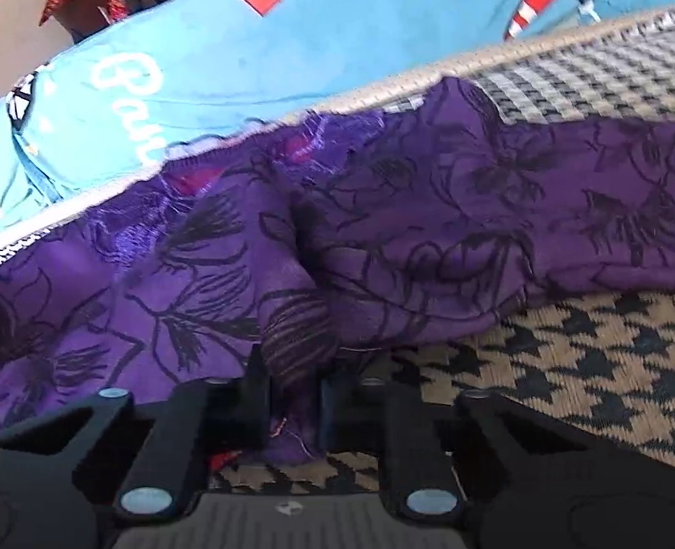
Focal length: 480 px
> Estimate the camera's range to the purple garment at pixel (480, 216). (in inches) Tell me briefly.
8.9 inches, roughly.
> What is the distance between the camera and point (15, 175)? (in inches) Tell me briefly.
Estimated at 19.5 inches.
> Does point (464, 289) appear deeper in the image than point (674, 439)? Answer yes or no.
yes
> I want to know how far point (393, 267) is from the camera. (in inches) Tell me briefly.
7.7 inches or so.
